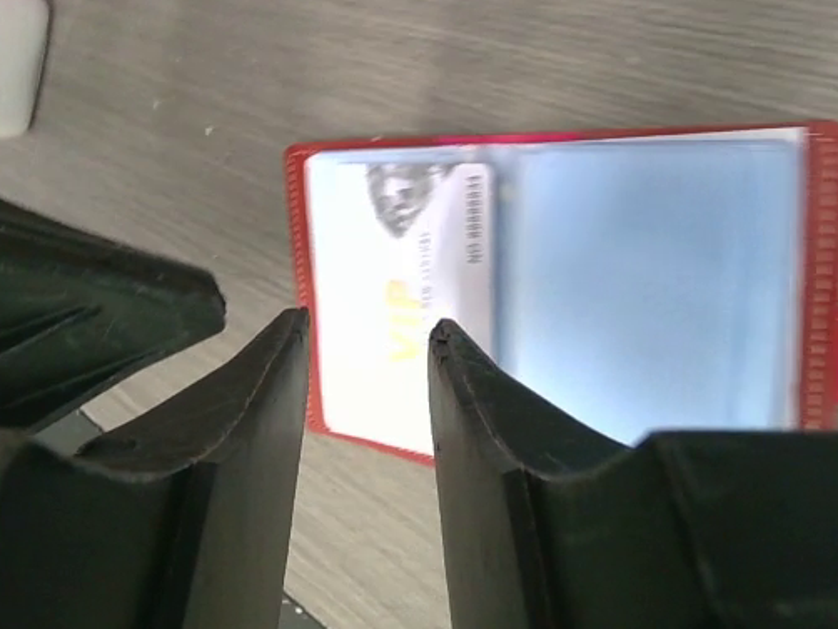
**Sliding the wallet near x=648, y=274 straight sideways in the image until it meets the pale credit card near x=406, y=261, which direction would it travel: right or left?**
left

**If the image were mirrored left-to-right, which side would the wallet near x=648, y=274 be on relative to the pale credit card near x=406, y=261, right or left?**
left

